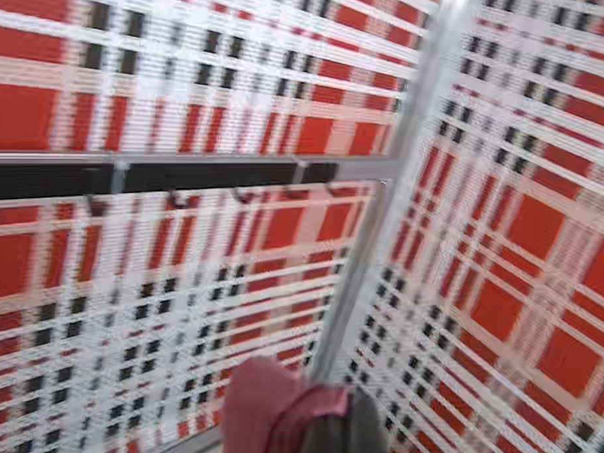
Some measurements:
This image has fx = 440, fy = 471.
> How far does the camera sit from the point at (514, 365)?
Approximately 0.687 m
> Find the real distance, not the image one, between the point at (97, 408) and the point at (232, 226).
Approximately 0.295 m
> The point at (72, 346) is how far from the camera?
Approximately 0.581 m
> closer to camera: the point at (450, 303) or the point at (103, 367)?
The point at (103, 367)
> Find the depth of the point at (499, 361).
Approximately 0.703 m
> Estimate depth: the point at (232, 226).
Approximately 0.638 m
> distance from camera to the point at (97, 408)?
Approximately 0.669 m
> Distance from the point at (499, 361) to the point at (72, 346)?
Approximately 0.603 m
